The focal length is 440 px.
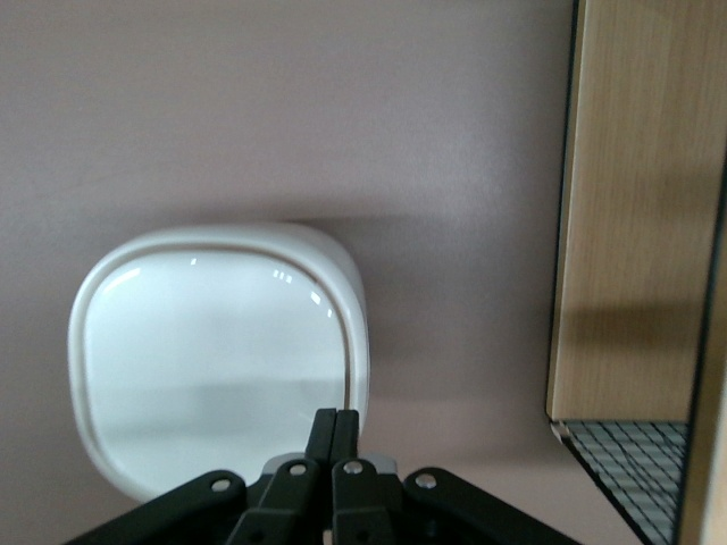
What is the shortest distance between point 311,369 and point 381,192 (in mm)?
145

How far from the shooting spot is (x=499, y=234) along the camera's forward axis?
11.73 inches

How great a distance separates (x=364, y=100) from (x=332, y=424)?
0.216m

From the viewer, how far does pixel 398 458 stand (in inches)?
12.97

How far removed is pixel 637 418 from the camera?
0.300 metres

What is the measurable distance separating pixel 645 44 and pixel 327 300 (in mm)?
244

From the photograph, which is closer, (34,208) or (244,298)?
(244,298)

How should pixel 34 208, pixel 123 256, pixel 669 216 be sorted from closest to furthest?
pixel 123 256, pixel 669 216, pixel 34 208

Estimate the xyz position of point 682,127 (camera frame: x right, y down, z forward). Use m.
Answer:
(0.191, -0.089, 0.264)

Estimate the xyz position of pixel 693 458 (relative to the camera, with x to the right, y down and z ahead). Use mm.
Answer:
(122, 70, 163)

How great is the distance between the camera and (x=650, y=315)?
0.286 m

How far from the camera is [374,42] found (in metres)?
0.278

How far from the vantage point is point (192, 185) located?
296 mm

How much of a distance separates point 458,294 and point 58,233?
283mm

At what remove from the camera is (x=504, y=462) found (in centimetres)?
32.9

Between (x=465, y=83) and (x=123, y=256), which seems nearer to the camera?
(x=123, y=256)

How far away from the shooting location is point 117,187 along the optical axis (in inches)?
11.70
